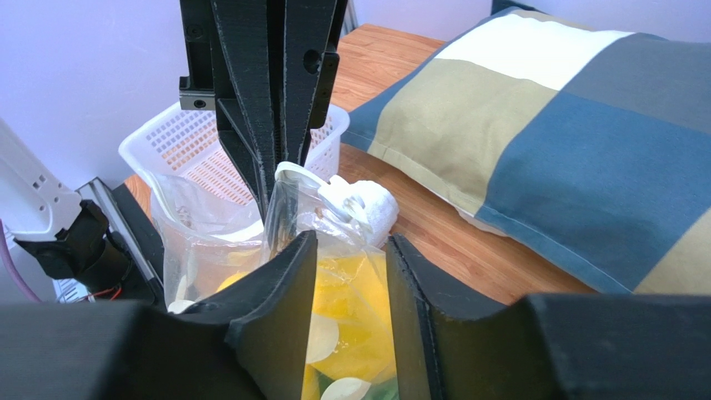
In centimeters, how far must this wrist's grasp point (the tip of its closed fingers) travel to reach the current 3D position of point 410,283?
6.1

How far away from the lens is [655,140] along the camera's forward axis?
12.13 inches

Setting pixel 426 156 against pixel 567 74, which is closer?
pixel 567 74

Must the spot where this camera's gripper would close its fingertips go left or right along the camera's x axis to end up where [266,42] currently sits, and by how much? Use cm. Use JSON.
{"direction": "left", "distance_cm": 3.2}

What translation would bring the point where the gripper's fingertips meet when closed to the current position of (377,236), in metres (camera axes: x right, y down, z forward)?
(0.034, 0.031, 0.301)

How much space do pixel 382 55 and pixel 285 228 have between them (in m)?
0.76

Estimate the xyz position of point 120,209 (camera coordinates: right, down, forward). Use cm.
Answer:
(-44.0, 2.0, 67.7)

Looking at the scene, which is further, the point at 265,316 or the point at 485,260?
the point at 485,260

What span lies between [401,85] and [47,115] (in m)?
0.64

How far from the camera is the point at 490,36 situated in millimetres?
489

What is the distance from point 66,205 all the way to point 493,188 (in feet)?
1.65

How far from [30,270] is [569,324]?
0.74 m

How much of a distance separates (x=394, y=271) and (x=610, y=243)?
0.956 ft

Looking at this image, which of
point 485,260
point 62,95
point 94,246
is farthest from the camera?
point 62,95

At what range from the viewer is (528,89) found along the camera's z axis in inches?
15.61

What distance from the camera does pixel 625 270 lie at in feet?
1.02

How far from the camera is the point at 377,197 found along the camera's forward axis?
464 millimetres

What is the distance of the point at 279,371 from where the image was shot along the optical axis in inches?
3.13

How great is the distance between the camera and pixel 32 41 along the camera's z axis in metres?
0.58

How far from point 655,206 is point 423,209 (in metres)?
0.27

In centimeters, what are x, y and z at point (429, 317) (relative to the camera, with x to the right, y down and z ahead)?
(1.5, 2.3, 6.8)

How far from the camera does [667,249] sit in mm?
277

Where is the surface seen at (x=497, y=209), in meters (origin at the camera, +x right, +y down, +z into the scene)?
(0.167, 0.012, 0.406)

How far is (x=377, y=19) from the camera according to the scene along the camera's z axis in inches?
36.36

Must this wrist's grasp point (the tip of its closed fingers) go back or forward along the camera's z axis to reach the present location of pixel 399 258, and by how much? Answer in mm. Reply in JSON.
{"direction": "back", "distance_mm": 40}

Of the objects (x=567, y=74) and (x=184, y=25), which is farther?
(x=567, y=74)

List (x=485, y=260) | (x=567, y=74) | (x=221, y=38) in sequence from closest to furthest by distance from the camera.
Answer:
(x=221, y=38), (x=567, y=74), (x=485, y=260)
